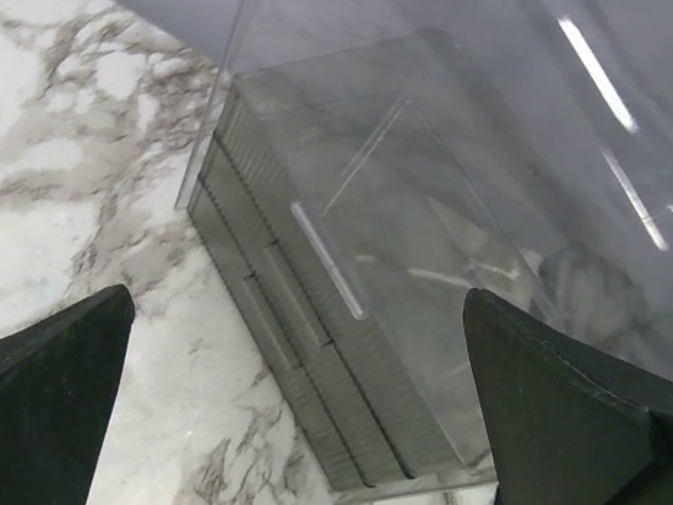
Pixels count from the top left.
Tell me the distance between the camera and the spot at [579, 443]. around 86 millimeters
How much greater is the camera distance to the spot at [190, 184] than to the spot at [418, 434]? around 119 millimeters
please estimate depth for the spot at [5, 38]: around 449 millimeters
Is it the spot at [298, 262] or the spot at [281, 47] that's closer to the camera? the spot at [298, 262]
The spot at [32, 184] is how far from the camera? around 407 millimeters
